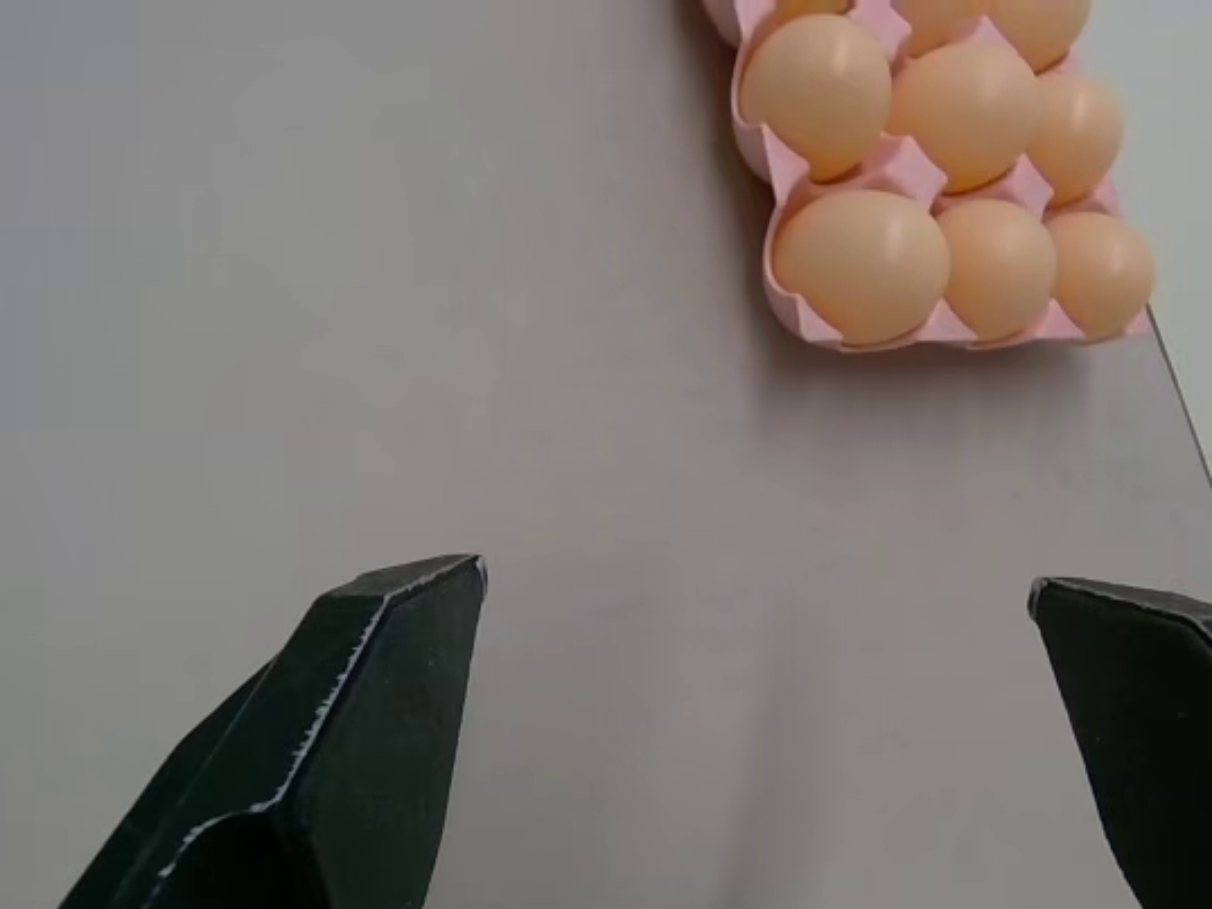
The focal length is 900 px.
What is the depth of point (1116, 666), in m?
0.085
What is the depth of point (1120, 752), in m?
0.085
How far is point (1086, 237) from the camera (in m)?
0.264
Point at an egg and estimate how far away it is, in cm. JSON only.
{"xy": [861, 251], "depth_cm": 22.3}
